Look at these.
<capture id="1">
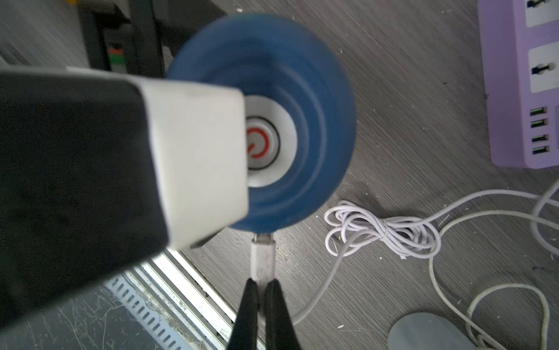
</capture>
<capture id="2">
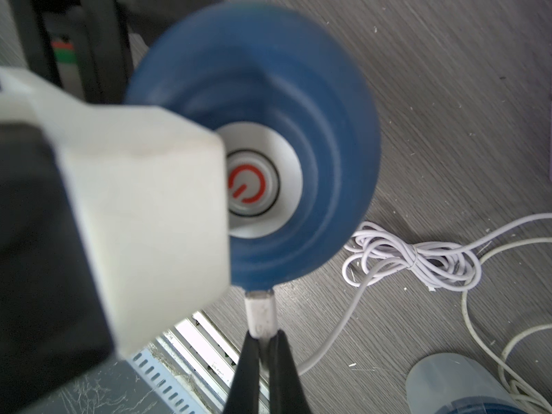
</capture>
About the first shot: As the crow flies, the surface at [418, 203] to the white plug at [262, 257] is 8.4 inches.
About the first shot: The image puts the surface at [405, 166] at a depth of 8.3 inches.
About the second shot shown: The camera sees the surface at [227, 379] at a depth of 11.1 inches.
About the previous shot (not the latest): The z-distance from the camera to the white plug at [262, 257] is 3.2 inches.
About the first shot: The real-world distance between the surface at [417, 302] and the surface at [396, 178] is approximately 5.5 inches.
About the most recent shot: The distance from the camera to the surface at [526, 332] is 8.6 inches.
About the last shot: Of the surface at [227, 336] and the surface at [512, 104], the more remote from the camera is the surface at [227, 336].
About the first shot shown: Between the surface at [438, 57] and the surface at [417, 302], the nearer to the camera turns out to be the surface at [438, 57].
